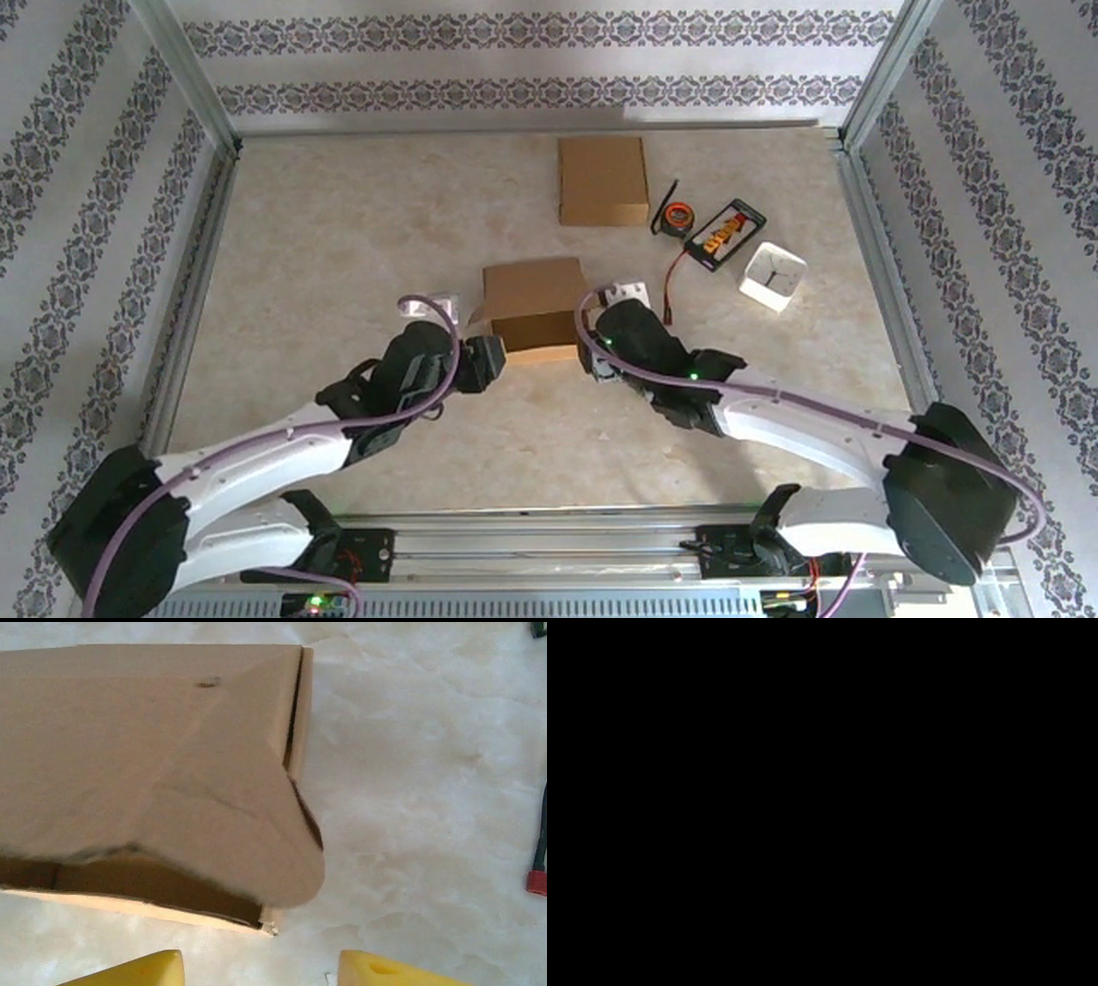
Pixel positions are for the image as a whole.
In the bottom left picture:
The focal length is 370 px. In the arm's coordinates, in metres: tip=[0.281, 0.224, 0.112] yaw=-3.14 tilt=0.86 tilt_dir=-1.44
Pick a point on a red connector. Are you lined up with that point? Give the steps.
Red connector: pixel (543, 883)
Spot straight below the gripper: (291, 977)
Offset right in the picture ≈ 0.129 m
Offset up in the picture ≈ 0.043 m
Picture right, in the arm's axes = (cos(yaw), sin(yaw)) = (cos(-3.14), sin(-3.14)) = (-1.000, -0.002)
Picture up, in the arm's axes = (-sin(yaw), cos(yaw)) = (0.002, -1.000)
Move = offset right × picture right + offset up × picture up = 0.129 × (-1.000, -0.002) + 0.043 × (0.002, -1.000) = (-0.129, -0.043) m
New position = tip + move = (0.281, 0.224) + (-0.129, -0.043) = (0.152, 0.181) m
Length of the move = √((-0.129)² + (-0.043)²) = 0.136 m
Lined up (within 0.02 m)? 0.136 ≥ 0.02, so no
